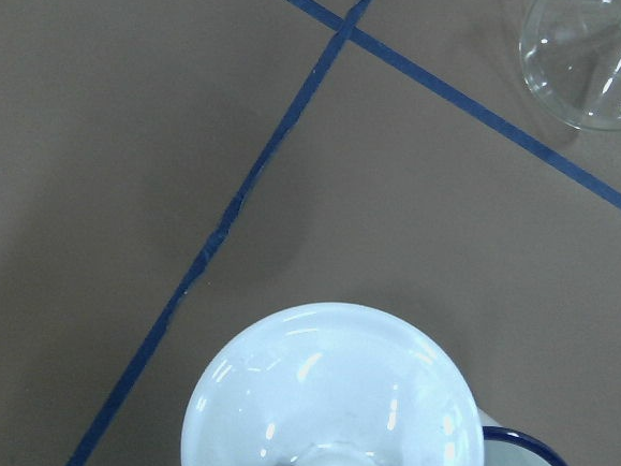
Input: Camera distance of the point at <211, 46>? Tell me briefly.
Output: The point at <211, 46> sits 13.0 inches from the camera.
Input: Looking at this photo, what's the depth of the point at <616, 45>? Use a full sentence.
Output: From the viewpoint of this photo, the point at <616, 45> is 14.0 inches away.
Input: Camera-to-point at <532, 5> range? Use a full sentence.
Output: From the lens, the point at <532, 5> is about 13.8 inches away.
